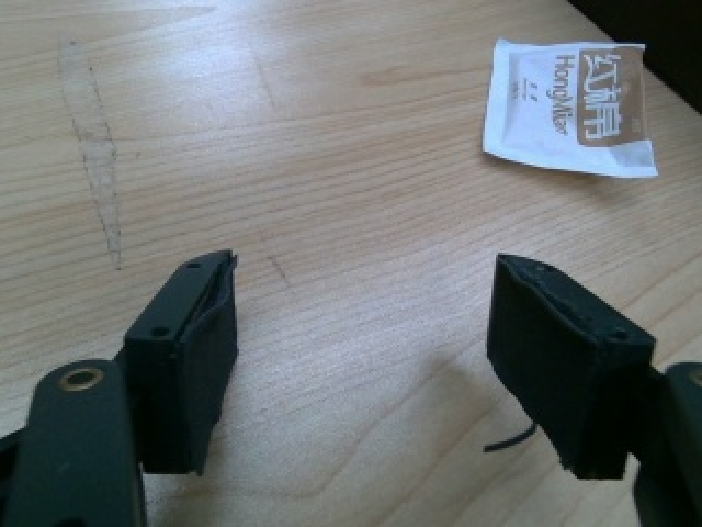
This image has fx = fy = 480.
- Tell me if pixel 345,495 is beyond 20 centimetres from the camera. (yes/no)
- no
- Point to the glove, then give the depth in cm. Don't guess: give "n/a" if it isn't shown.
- n/a
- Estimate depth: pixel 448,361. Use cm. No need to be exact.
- Roughly 11 centimetres.
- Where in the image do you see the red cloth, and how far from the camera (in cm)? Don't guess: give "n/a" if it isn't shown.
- n/a
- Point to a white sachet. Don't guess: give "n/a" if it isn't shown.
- 569,106
